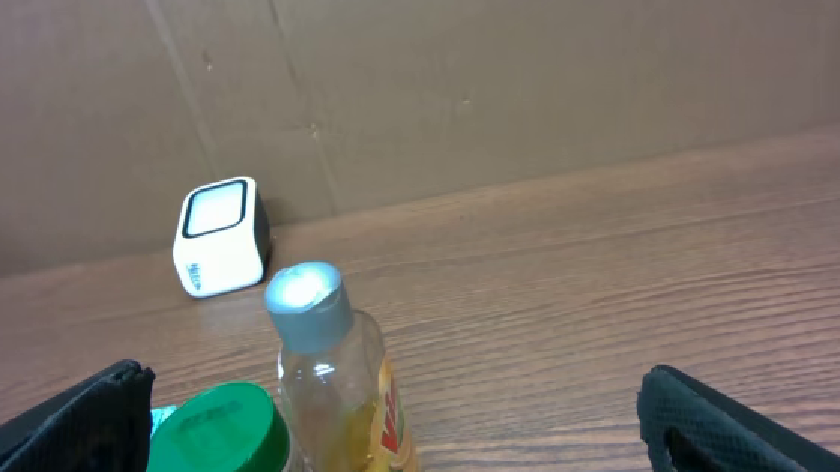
### Can you estimate how wide the silver cap at pixel x=307, y=299 actually is? Tell me briefly.
Roughly 1 inch.

### Which object lies further away from the lens, the silver cap at pixel x=307, y=299 or the green-lidded jar at pixel x=223, y=442? Tell me briefly.
The green-lidded jar is deeper.

### What's the spatial distance between the silver cap at pixel x=307, y=299 and the green-lidded jar at pixel x=223, y=442? Tell me briefly.
Approximately 4 inches.

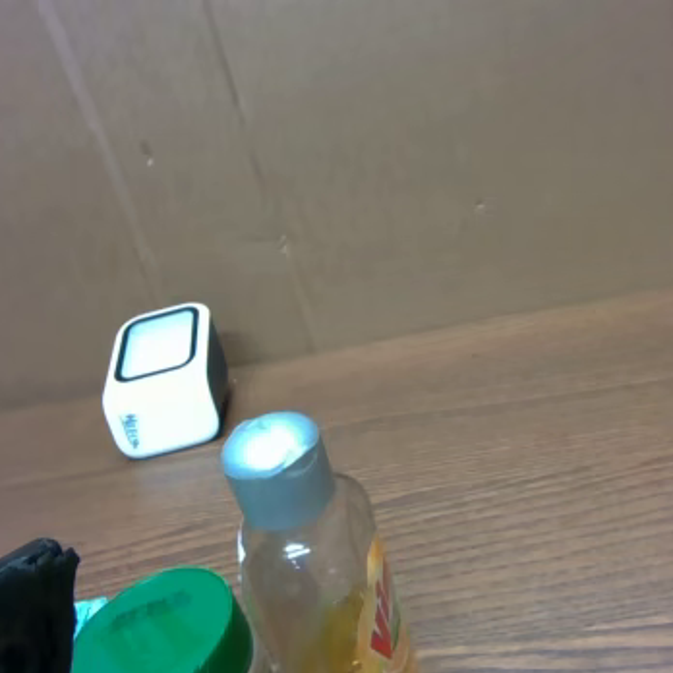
### Which object lies further away from the lens, the silver cap at pixel x=275, y=457 or the green-lidded jar at pixel x=163, y=644? Tell me briefly.
The green-lidded jar is deeper.

### What's the spatial distance between the green-lidded jar at pixel x=163, y=644 and the silver cap at pixel x=275, y=457? Tell me briefly.
Approximately 4 inches.

